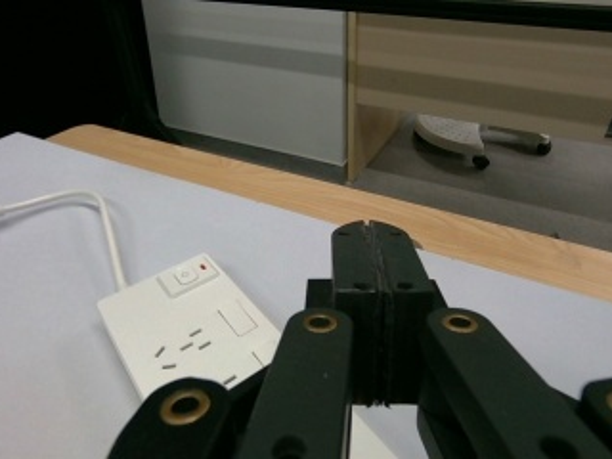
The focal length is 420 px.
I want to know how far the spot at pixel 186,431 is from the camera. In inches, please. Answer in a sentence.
Seen from the camera, the spot at pixel 186,431 lies at a depth of 2.1in.

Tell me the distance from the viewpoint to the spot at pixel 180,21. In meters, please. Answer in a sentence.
The spot at pixel 180,21 appears at a camera distance of 1.601m.

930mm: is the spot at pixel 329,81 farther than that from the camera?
yep

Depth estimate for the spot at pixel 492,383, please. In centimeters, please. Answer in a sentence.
Measured from the camera, the spot at pixel 492,383 is 5.5cm away.

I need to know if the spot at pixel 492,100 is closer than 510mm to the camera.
nope

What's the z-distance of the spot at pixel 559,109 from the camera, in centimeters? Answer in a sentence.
Seen from the camera, the spot at pixel 559,109 lies at a depth of 117.6cm.

